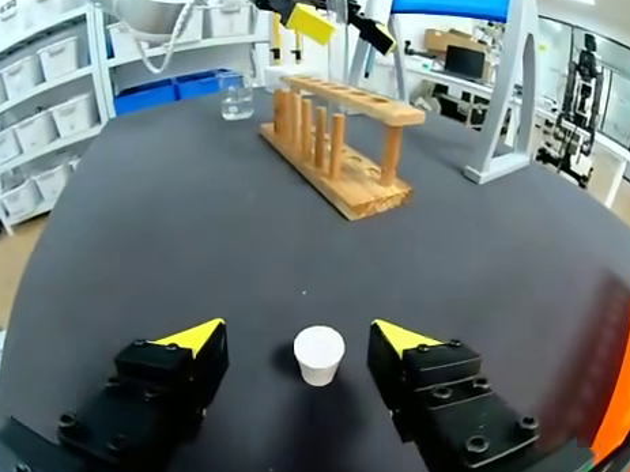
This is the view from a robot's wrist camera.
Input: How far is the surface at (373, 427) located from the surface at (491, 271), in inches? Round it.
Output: 6 in
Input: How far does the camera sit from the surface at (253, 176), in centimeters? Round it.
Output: 29 cm
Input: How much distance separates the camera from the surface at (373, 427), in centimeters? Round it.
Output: 11 cm
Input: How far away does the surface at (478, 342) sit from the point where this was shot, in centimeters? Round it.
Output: 14 cm
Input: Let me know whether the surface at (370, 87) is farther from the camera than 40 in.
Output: yes
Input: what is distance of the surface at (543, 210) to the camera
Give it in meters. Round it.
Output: 0.25 m
